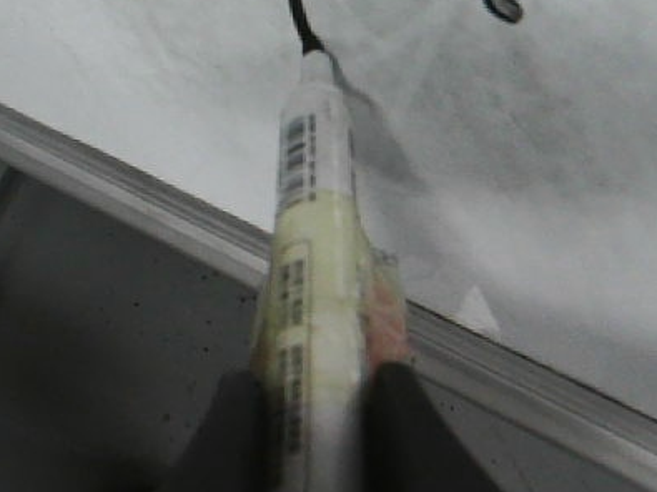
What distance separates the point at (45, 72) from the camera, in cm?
22.6

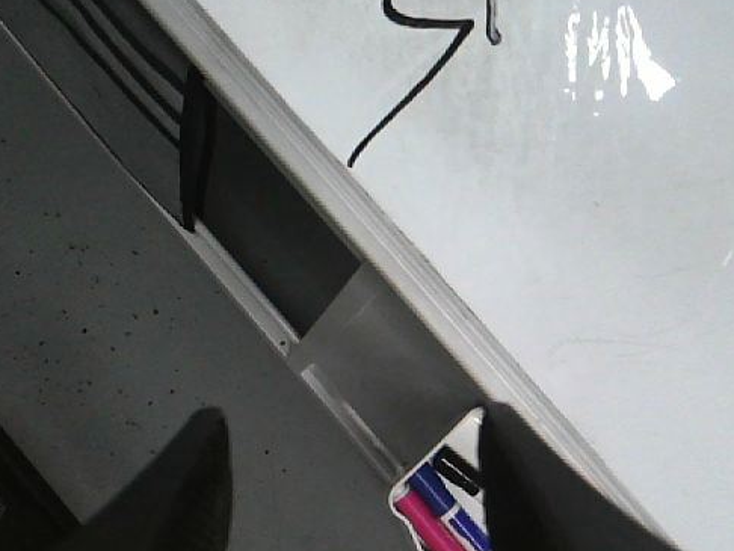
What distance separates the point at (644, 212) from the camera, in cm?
27.0

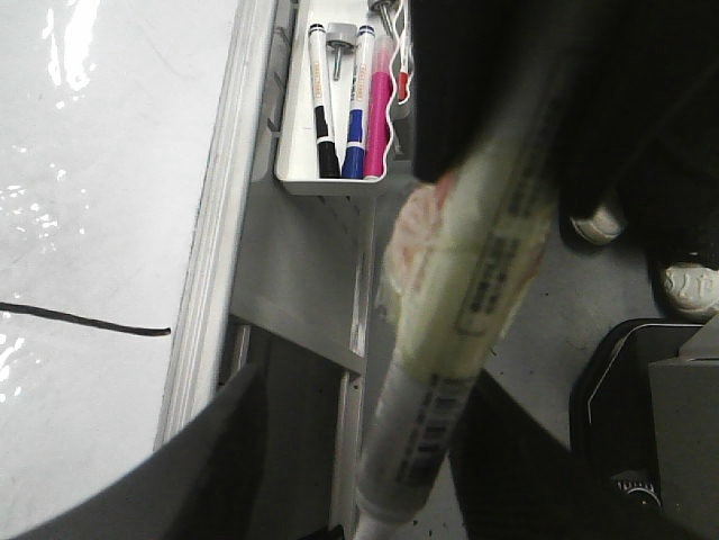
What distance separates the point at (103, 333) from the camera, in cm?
21.1

